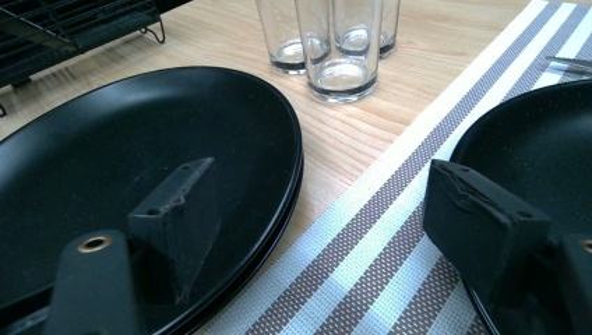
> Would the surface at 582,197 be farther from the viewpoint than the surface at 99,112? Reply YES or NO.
NO
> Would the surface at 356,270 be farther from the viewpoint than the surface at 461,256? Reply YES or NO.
YES
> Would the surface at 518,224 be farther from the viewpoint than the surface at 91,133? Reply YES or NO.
NO
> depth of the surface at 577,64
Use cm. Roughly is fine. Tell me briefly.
It's 22 cm away.
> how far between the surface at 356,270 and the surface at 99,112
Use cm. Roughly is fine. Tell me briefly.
Close to 22 cm.
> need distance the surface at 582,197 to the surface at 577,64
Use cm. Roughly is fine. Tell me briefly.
Around 13 cm, point to point.
